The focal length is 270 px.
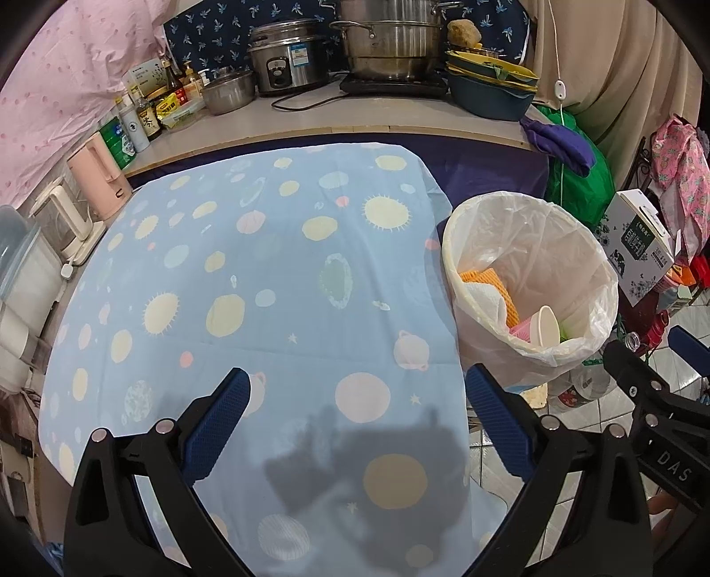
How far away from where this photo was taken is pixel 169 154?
0.552 m

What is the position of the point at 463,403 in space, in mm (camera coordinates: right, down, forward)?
(100, 108, 223)

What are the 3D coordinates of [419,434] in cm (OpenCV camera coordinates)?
(5.5, 12.7, 20.8)

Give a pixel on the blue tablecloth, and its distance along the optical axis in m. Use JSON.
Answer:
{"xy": [266, 275], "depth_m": 0.310}

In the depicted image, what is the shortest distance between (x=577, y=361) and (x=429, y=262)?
208mm

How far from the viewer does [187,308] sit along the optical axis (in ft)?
0.950

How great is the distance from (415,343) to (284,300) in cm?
14.5

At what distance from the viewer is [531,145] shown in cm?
42.6

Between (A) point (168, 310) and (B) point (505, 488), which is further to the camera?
(B) point (505, 488)

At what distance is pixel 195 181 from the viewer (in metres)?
0.468

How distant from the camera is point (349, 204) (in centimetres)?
37.0

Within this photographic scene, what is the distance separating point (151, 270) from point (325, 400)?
0.331m

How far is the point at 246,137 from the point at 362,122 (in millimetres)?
255

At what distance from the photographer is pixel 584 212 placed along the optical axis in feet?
1.839

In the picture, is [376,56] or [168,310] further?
[376,56]

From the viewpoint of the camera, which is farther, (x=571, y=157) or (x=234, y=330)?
(x=571, y=157)

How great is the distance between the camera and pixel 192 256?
0.340 m

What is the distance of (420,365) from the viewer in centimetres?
24.4
